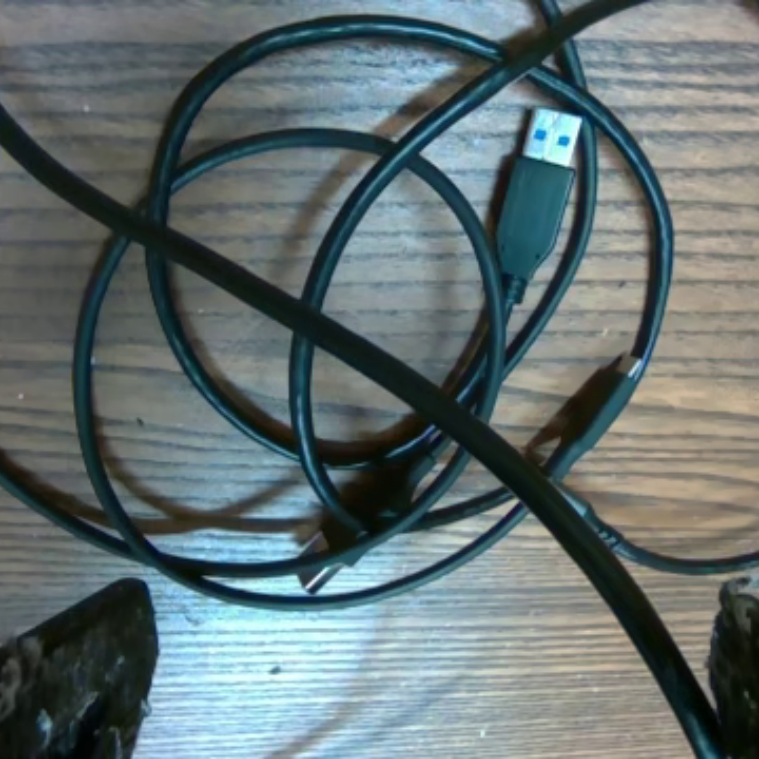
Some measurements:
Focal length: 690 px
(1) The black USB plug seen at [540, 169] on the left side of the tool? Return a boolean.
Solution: False
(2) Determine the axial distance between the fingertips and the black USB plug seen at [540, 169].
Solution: 4.0 in.
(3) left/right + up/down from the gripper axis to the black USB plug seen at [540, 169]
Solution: Right by 1.0 in; up by 1.8 in.
